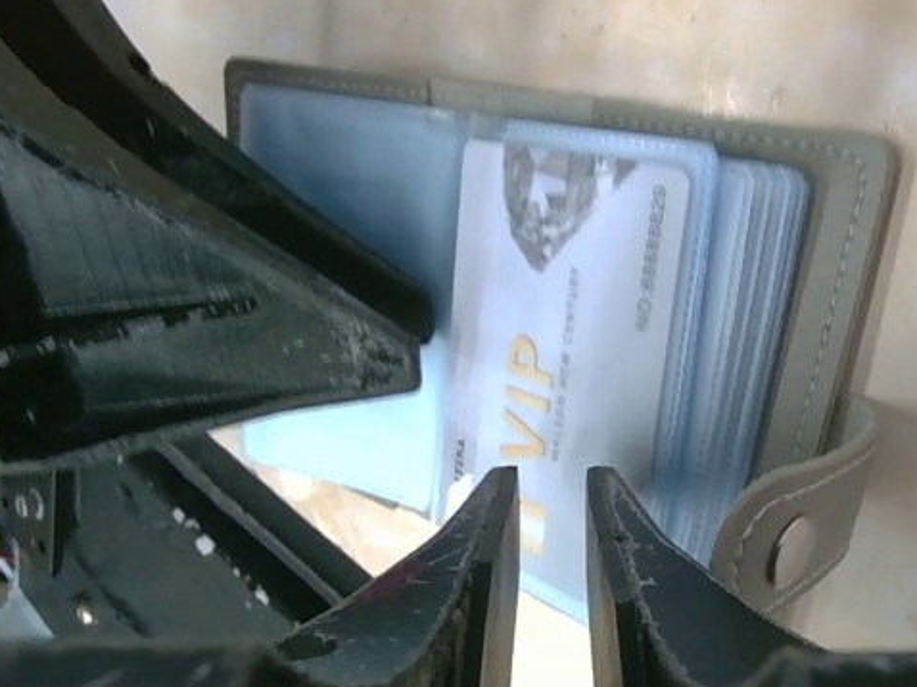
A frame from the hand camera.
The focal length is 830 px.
### In this image, would the white VIP credit card be right or left of the small grey folding card holder at (423, 160)?
Right.

### Moving 200 millimetres along the pointing direction, do the gripper's fingertips overshoot the small grey folding card holder at (423, 160)?
Yes.

### Would a 20 millimetres advance of the gripper leave its fingertips short of the spot where they're even with the white VIP credit card?
Yes.

